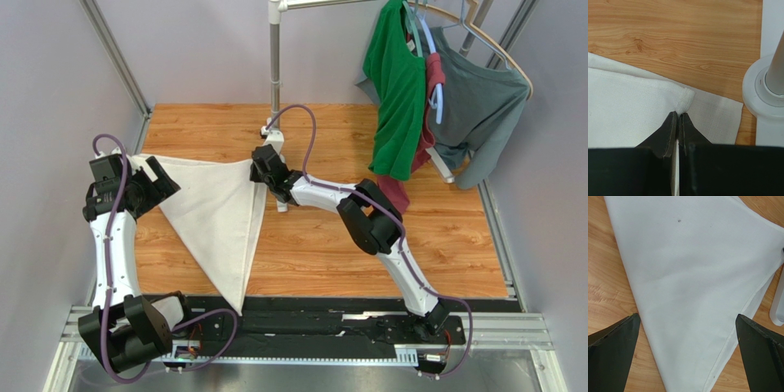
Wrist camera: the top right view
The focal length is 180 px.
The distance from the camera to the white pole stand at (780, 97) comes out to 129 mm.
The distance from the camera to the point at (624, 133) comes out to 219 mm.
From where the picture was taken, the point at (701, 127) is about 187 mm away.
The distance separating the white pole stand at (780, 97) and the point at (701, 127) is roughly 83 mm.
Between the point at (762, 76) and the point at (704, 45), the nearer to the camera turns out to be the point at (762, 76).
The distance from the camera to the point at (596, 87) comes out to 249 mm.
